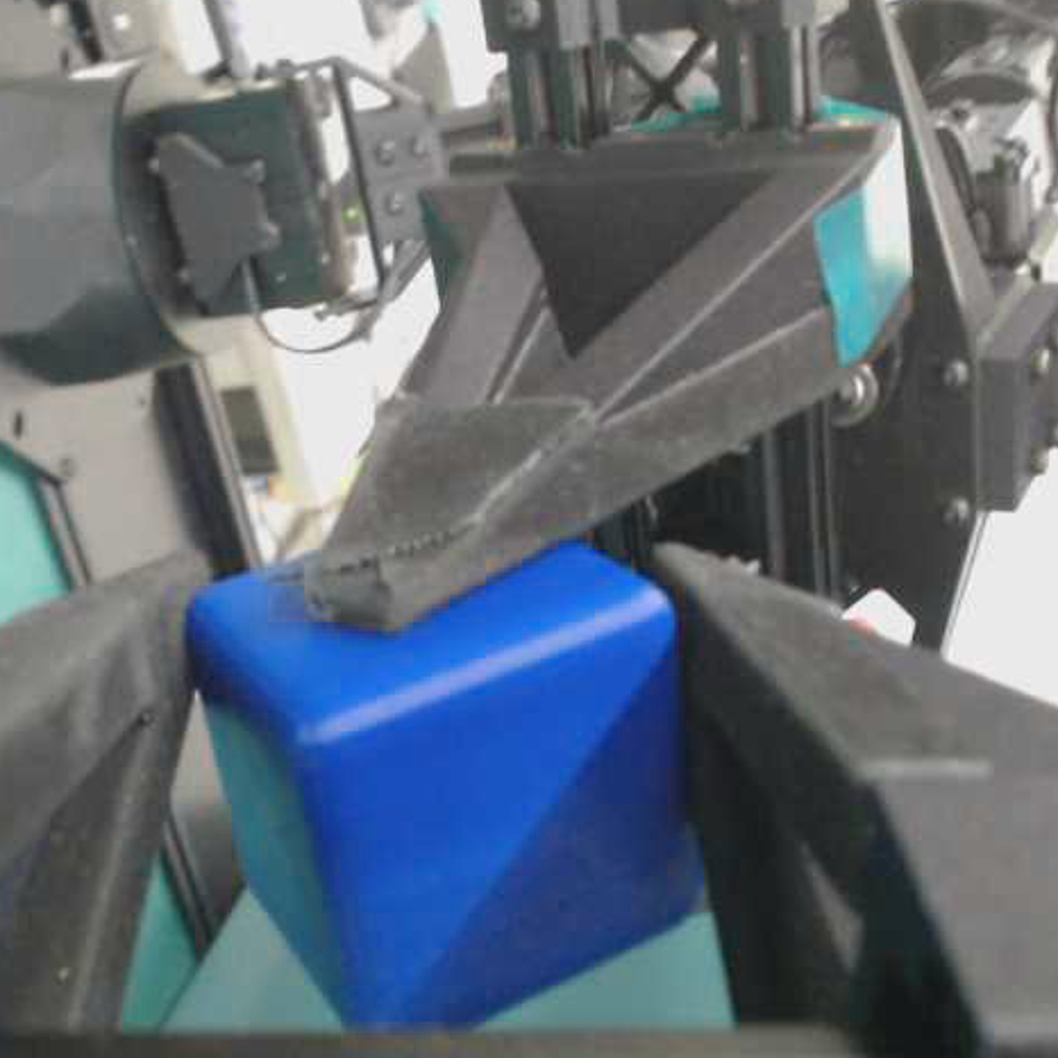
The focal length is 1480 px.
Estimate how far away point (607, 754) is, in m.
0.13
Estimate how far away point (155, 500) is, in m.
0.71
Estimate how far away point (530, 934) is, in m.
0.13
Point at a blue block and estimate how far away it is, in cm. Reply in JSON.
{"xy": [457, 786], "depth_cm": 12.2}
